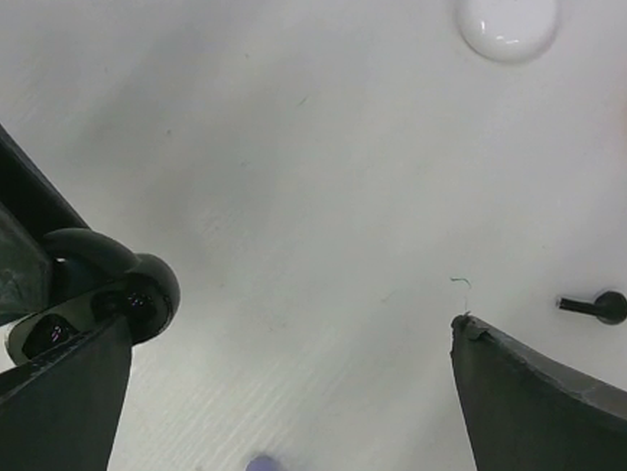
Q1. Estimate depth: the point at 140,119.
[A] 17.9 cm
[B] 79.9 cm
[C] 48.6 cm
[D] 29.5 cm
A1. D

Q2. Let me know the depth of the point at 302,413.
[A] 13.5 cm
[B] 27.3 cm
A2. B

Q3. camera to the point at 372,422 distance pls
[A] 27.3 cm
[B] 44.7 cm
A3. A

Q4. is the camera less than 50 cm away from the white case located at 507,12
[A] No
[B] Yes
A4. B

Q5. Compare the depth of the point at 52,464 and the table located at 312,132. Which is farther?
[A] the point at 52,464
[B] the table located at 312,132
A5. B

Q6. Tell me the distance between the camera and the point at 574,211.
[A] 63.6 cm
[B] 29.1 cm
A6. B

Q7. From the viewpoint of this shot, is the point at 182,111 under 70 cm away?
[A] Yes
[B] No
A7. A

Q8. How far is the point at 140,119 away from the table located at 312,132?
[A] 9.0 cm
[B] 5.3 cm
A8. A

